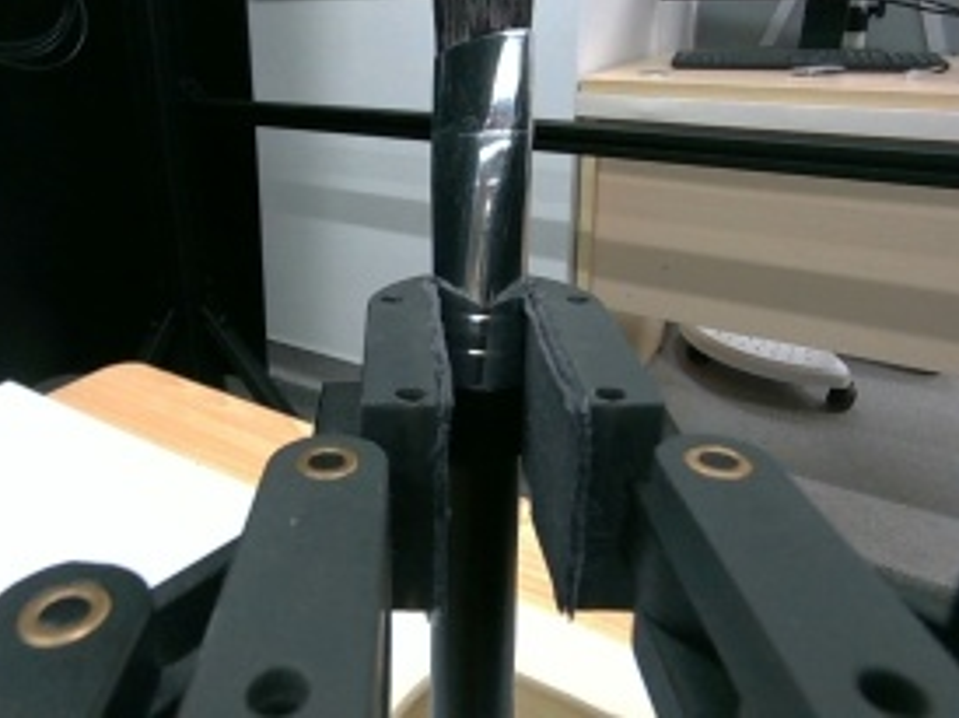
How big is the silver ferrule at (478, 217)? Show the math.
Physical size ≈ 3.8 cm
Edge pixels: (472, 387), (485, 37)
Size in pixels = √((485 − 472)² + (387 − 37)²) = 350 px
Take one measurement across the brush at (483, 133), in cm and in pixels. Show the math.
Physical size ≈ 1.0 cm
Edge pixels: (435, 133), (530, 133)
Size in pixels = 530 − 435 = 95 px
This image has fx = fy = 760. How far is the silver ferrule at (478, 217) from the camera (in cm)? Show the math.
Depth = focal length × physical size ÷ size in pixels = 760 × 3.8 ÷ 350 = 8.3 cm
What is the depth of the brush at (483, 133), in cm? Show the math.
Depth = focal length × physical size ÷ size in pixels = 760 × 1.0 ÷ 95 = 8.0 cm
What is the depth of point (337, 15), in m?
1.483
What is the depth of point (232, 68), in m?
1.493
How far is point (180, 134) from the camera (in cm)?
144.6
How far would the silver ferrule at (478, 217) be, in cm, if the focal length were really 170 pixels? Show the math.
Depth = focal length × physical size ÷ size in pixels = 170 × 3.8 ÷ 350 = 1.8 cm
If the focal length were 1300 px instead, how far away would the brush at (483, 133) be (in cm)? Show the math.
Depth = focal length × physical size ÷ size in pixels = 1300 × 1.0 ÷ 95 = 13.7 cm
